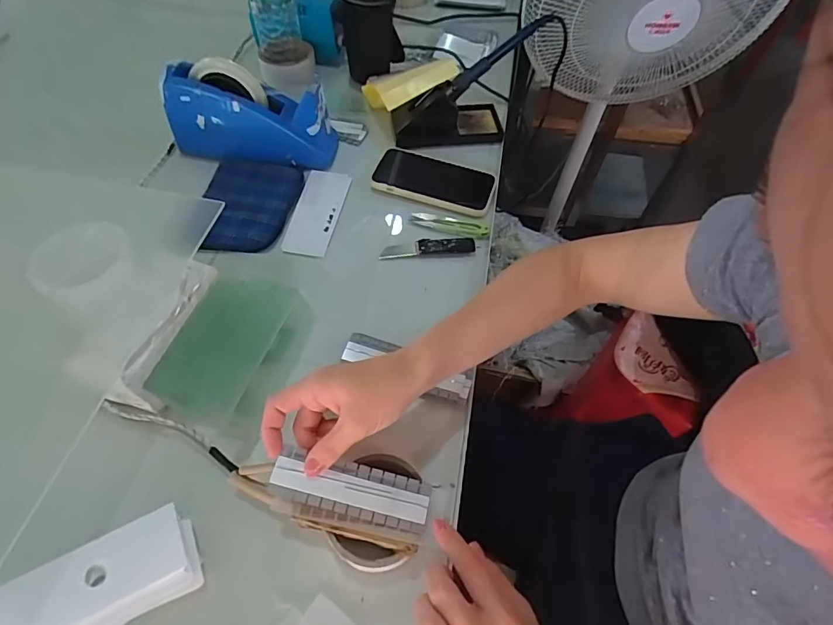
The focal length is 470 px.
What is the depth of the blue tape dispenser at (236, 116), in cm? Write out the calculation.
Opposite edges: (162, 103), (329, 120)
True size parallel to the image plane ≈ 22.3 cm
Size in pixels = √((329 − 162)² + (120 − 103)²) = 168 px
Depth = focal length × true size ÷ size in pixels = 470 × 22.3 ÷ 168 = 62.4 cm
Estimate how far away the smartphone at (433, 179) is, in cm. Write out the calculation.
Opposite edges: (376, 166), (491, 198)
True size parallel to the image plane ≈ 16.2 cm
Size in pixels = √((491 − 376)² + (198 − 166)²) = 119 px
Depth = focal length × true size ÷ size in pixels = 470 × 16.2 ÷ 119 = 64.0 cm
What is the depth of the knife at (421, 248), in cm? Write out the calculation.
Opposite edges: (381, 251), (475, 244)
True size parallel to the image plane ≈ 11.6 cm
Size in pixels = √((475 − 381)² + (251 − 244)²) = 94 px
Depth = focal length × true size ÷ size in pixels = 470 × 11.6 ÷ 94 = 58.0 cm
